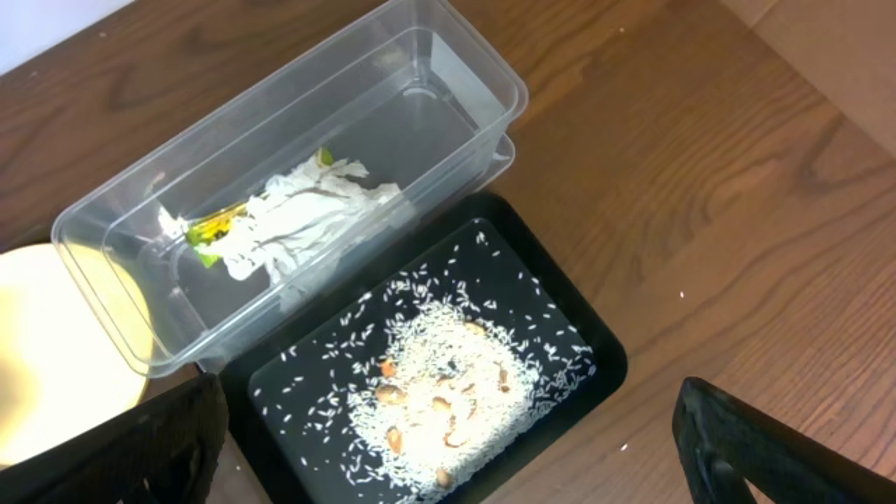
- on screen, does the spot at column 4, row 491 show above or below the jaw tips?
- Below.
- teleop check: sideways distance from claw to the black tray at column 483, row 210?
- 33 mm right.
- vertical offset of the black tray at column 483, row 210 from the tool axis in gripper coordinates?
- 65 mm down.
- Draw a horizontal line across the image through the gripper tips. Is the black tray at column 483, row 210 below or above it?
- Above.
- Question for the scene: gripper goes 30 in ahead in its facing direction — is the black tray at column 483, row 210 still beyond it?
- No.
